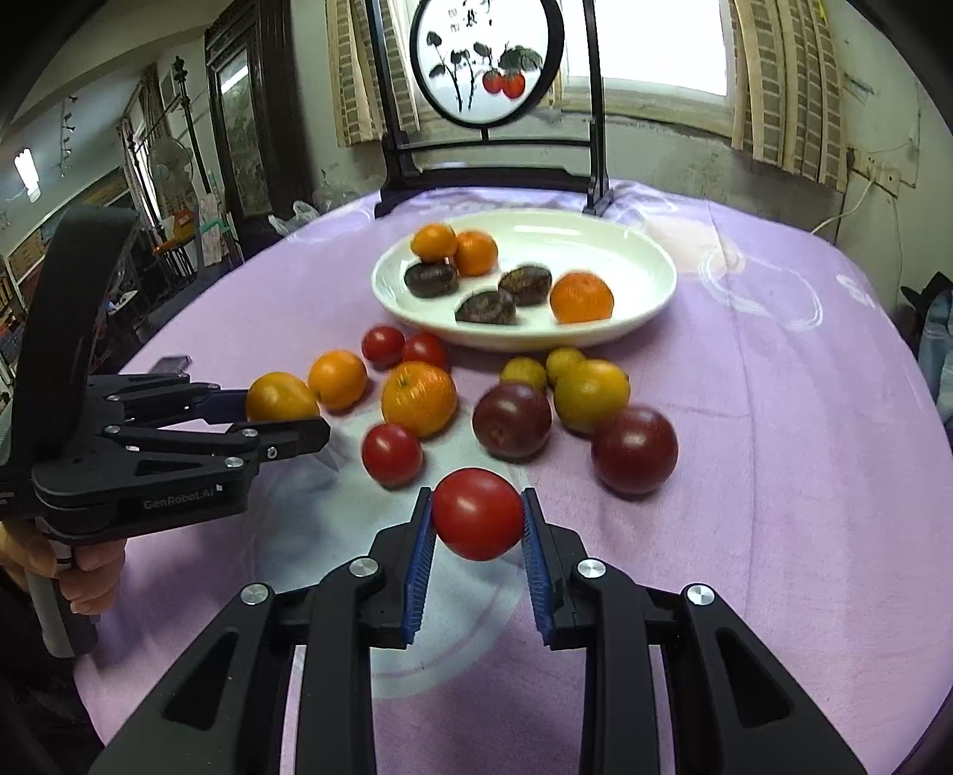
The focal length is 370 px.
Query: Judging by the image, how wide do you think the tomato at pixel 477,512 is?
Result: 0.028 m
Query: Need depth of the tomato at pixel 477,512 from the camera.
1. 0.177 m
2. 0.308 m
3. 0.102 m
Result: 3.
